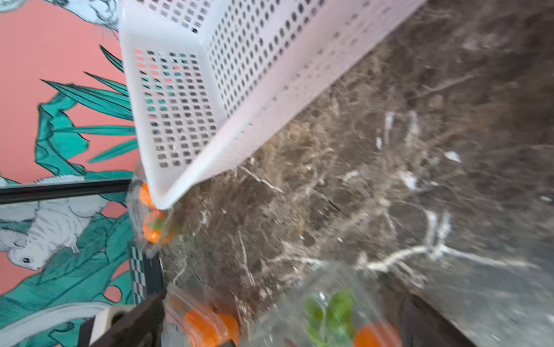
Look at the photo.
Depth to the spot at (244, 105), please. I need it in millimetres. 137 millimetres
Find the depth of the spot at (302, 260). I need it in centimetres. 25.7 centimetres
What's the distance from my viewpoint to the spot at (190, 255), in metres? 0.454 metres
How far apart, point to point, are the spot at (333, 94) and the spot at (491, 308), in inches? 7.2 inches
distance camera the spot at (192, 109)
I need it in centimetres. 32.1 centimetres
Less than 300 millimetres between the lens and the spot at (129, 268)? no
